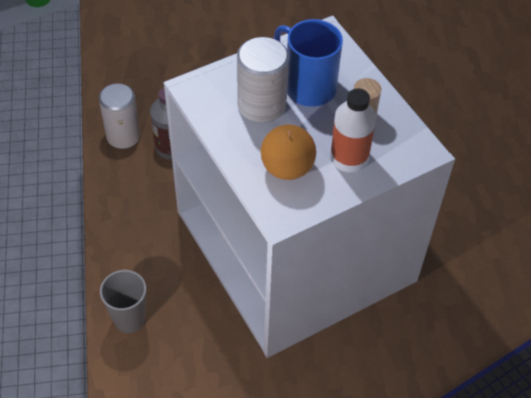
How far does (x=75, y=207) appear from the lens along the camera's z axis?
2.822 meters

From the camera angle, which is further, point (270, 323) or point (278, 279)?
point (270, 323)

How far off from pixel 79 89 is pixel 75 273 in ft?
2.377

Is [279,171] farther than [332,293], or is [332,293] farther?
[332,293]

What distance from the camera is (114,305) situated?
1.544 meters

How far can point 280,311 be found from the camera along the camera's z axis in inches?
55.67

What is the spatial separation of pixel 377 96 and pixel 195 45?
722mm

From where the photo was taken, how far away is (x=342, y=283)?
4.770 ft

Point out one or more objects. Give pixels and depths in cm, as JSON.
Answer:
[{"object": "mug", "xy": [312, 73], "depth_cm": 131.9}]

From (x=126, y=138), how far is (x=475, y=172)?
26.54 inches

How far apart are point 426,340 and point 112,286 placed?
1.759 feet

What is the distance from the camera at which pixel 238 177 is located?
130.1cm

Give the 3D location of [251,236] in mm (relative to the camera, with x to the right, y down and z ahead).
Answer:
(-22, 60, 1447)

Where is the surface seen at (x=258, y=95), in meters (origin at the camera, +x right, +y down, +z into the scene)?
(-0.010, -0.148, 1.306)

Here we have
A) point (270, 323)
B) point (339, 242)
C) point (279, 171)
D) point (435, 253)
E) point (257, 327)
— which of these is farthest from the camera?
point (435, 253)

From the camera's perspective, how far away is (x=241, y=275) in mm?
1604

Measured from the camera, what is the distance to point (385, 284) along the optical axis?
1553 mm

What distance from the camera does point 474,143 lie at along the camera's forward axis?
1.800 meters
